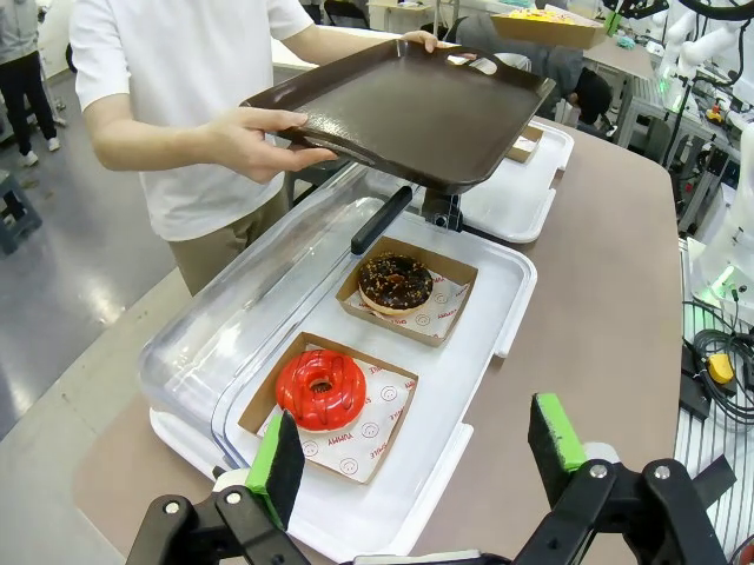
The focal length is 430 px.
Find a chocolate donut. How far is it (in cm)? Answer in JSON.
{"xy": [397, 280], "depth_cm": 52.5}
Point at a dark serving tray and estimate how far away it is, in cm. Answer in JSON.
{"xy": [411, 111], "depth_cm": 50.4}
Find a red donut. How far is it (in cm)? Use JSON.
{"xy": [322, 389], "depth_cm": 42.5}
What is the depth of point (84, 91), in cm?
42.2
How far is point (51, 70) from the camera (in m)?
3.018
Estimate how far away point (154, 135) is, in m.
0.430
